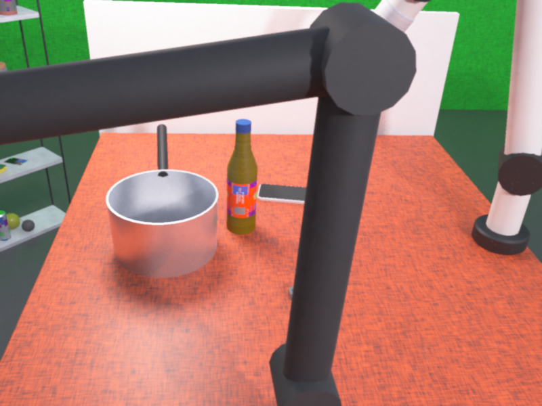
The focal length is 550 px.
depth at the spot at 228,146:
146.4 centimeters.
depth at the phone at 282,193:
123.7 centimeters.
Distance (the bottle at 242,182, the pot at 163,206):
18.6 centimeters.
the pot at 163,206 observed depth:
111.5 centimeters.
camera range to the spot at 190,234:
94.4 centimeters.
